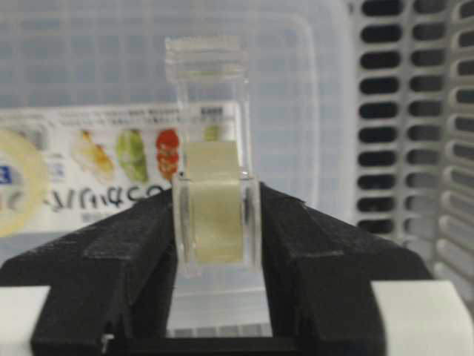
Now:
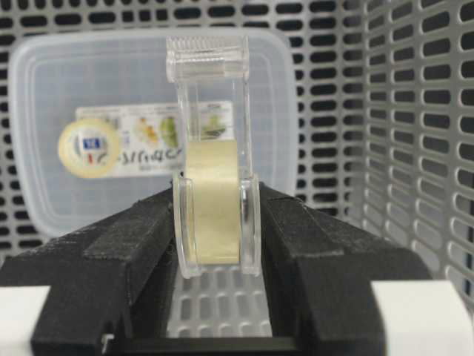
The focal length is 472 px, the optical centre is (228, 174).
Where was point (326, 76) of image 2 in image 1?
[385, 64]
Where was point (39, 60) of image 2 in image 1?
out of view
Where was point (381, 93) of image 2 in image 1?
out of view
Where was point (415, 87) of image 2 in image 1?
out of view
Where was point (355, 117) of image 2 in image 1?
[428, 127]
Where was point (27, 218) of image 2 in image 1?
out of view
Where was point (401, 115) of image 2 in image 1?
out of view
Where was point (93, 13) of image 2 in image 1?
out of view
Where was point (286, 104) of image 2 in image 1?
[338, 106]
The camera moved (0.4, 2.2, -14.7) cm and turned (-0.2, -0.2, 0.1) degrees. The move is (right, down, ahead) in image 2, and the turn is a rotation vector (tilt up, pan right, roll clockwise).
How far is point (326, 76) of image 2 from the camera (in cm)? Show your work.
Match in image 1: (385, 64)
Lens distortion: small
With the camera's turn undone = (385, 64) rotated by (0.2, 0.2, -0.1) degrees = (387, 62)
Disparity in x = 387 - 326 = 61 px
Pixels from centre = 387 - 228 = 159 px
Depth = (focal length * move right - pixels from centre * move ahead) / disparity = (472 * 0.4 - 159 * (-14.7)) / 61 = (188.8 - (-2337.3)) / 61 = 2526.1 / 61 = 41.4 cm
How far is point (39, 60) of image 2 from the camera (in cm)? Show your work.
Match in image 1: out of view, so can't triangulate
Depth by eye ~ 32.7 cm
